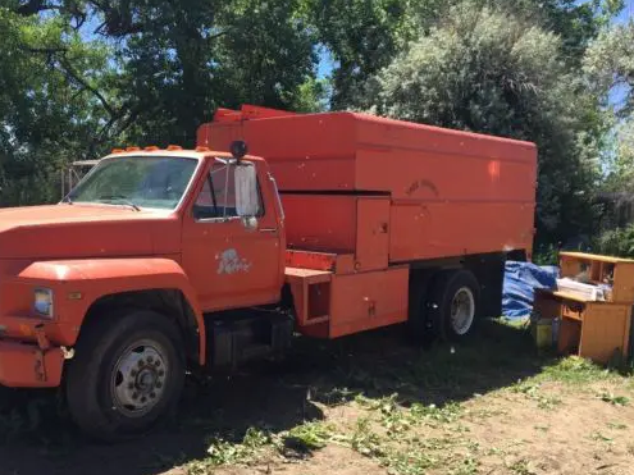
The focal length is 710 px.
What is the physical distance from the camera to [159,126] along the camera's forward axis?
18.6 meters

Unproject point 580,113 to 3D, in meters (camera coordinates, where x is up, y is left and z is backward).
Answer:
(3.20, -6.80, -18.89)

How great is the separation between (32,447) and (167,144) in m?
13.8

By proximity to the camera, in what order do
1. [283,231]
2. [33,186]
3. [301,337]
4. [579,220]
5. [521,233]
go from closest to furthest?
[283,231]
[301,337]
[521,233]
[33,186]
[579,220]

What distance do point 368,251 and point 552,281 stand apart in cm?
539

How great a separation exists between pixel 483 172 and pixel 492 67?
9.47 meters

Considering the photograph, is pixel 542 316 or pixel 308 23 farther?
pixel 308 23

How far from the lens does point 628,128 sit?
19616mm

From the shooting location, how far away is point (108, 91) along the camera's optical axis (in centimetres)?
1993

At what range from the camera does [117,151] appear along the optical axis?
6.90 m

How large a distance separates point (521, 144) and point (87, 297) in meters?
7.10

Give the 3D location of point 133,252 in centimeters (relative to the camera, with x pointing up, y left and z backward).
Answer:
(-12, 142, -546)

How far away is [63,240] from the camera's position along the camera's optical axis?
513 cm

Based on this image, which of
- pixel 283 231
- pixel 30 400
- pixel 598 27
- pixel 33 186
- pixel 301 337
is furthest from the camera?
pixel 598 27

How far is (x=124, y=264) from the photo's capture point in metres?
5.21

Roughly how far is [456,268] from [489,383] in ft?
6.30

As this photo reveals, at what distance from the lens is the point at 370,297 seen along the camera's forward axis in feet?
25.1

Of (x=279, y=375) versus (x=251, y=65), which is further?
(x=251, y=65)

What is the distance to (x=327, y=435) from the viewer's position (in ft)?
18.7

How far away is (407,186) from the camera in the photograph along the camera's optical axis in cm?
801

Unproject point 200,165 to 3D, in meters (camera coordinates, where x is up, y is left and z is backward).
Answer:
(0.61, 0.99, -6.06)

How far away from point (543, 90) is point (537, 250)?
3.93 metres

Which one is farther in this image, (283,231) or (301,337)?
(301,337)
